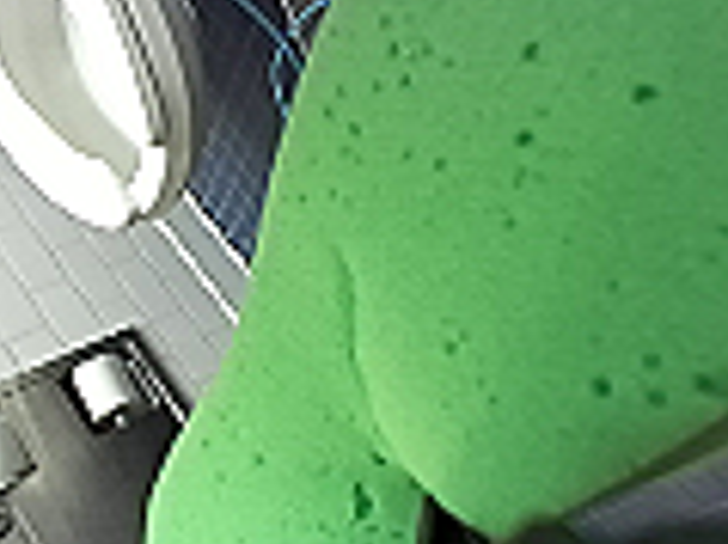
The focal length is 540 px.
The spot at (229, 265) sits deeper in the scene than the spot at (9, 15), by 16.4in.
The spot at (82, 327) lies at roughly 39.6in from the camera.
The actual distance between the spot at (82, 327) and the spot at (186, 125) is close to 23.0in.
